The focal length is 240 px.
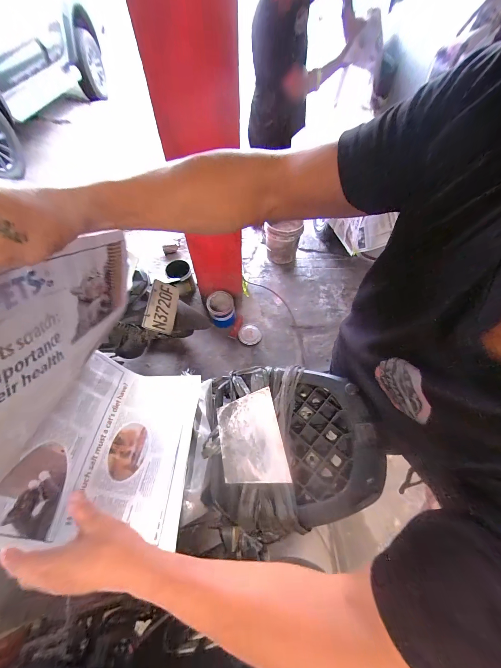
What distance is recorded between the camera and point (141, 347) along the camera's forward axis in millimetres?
1237

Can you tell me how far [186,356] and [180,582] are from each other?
4.034 ft

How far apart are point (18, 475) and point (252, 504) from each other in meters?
0.324

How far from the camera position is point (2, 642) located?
26.20 inches

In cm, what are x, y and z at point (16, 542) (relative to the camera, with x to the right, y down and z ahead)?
(-28.8, 25.8, 29.4)

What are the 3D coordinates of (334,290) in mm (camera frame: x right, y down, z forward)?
(604, -316, 1721)

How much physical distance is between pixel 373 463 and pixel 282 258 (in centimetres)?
168.1

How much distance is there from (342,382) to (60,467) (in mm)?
473

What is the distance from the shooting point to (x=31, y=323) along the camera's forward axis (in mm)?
250

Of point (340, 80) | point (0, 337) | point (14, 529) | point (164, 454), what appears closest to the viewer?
point (0, 337)

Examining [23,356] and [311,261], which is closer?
[23,356]

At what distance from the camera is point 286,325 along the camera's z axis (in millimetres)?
1576

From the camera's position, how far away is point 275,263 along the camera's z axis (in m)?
1.842

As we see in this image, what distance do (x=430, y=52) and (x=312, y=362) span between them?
5.600ft

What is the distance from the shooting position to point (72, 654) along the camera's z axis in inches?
21.30

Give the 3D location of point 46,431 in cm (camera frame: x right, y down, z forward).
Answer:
(-31.5, 15.1, 36.8)

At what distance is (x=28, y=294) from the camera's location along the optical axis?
0.243 metres

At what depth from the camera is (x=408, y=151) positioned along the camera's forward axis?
24.6 centimetres

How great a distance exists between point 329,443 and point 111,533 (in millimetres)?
321

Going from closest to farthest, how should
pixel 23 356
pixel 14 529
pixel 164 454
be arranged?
pixel 23 356
pixel 14 529
pixel 164 454

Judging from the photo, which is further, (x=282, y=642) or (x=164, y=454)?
(x=164, y=454)

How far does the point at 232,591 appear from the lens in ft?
0.851

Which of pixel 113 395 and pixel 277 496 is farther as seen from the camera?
pixel 113 395
